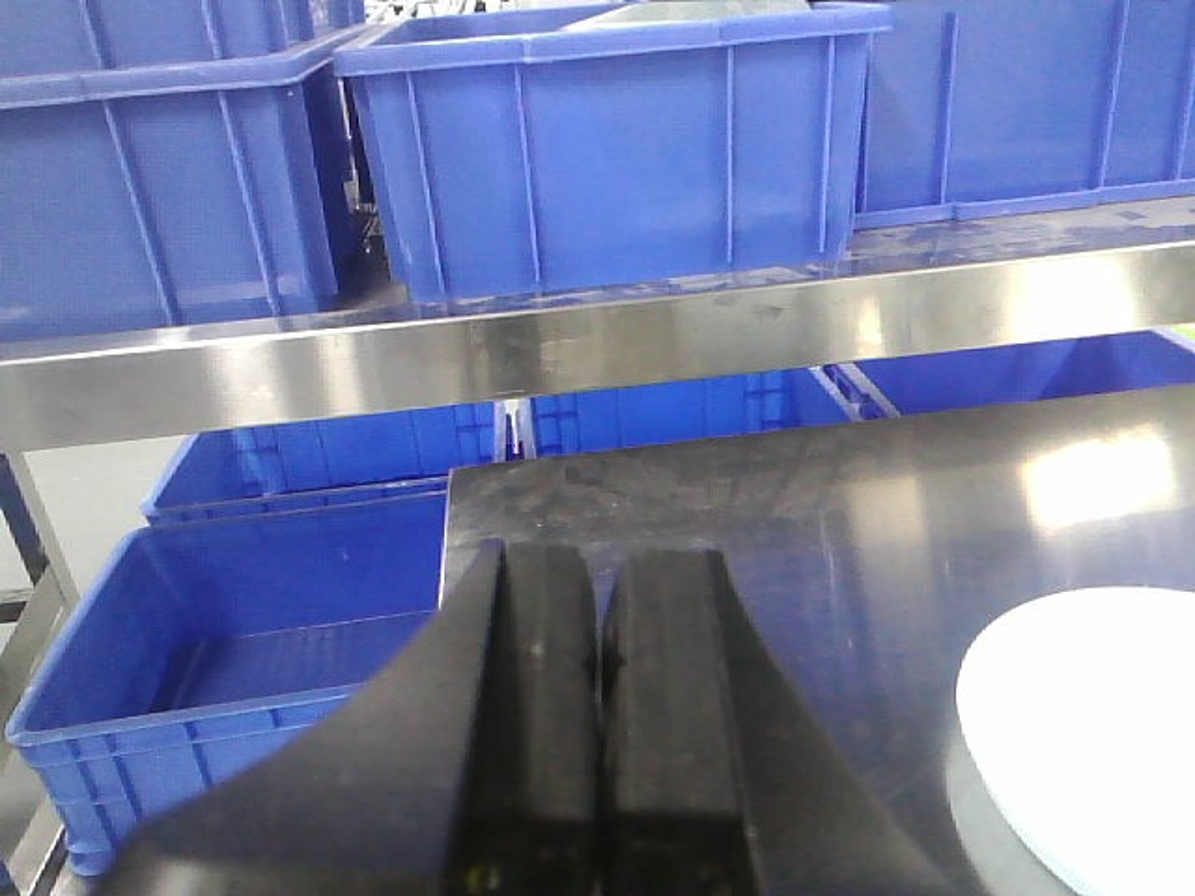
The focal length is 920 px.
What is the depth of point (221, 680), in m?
1.099
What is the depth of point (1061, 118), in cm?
72.6
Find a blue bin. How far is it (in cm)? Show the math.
Pixel: (546, 157)
Opposite edges: (369, 165), (858, 122)
Apparent span = sqrt((858 - 369)^2 + (165 - 122)^2) = 491 px
Physical span ≈ 32.6 cm
Distance from the camera = focal length * physical span / apparent span = 920 * 32.6 / 491 = 61.1 cm
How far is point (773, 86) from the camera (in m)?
0.600
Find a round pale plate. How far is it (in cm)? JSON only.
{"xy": [1076, 686], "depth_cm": 38.3}
